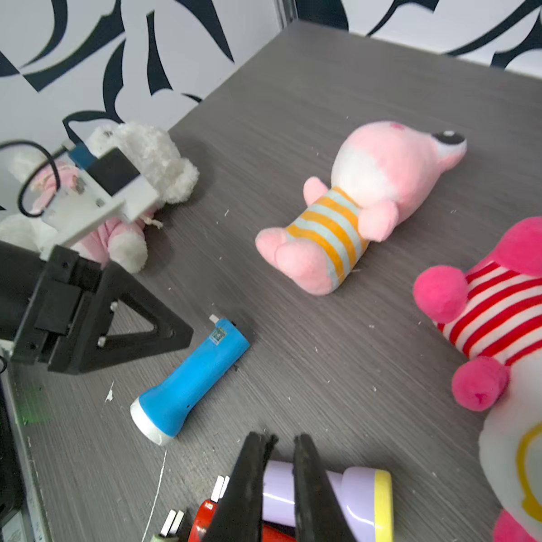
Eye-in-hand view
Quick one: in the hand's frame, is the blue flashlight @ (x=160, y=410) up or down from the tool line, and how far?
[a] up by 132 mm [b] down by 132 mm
b
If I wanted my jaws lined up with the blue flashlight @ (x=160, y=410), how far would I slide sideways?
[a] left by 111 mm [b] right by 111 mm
a
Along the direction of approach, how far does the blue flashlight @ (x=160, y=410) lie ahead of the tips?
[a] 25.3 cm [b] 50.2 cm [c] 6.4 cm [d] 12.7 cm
d
